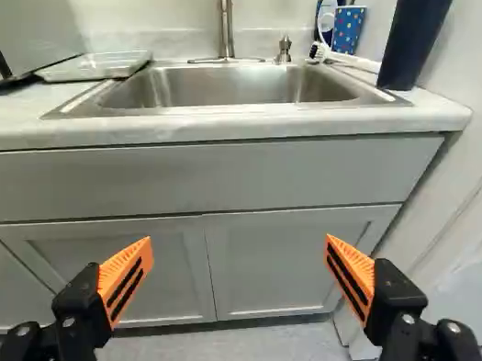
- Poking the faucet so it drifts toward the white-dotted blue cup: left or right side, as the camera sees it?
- Left
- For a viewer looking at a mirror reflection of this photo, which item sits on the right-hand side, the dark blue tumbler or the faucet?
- The faucet
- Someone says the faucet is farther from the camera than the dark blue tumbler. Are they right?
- Yes
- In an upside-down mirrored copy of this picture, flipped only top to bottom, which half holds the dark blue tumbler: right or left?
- Right
